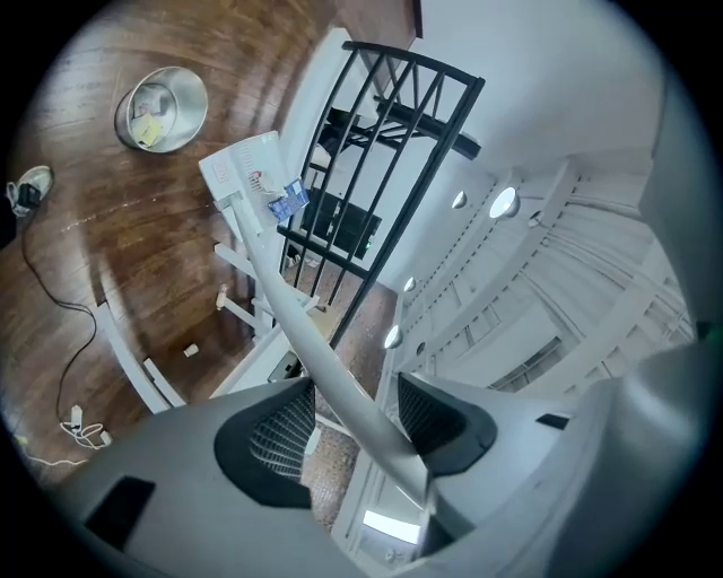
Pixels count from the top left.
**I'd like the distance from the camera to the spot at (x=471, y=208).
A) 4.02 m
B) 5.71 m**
A

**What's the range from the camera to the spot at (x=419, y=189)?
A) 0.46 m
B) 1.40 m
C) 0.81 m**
C

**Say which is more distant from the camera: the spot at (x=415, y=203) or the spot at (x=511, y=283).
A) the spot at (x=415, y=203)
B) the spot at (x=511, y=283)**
B

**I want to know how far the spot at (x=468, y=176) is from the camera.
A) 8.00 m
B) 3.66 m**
B

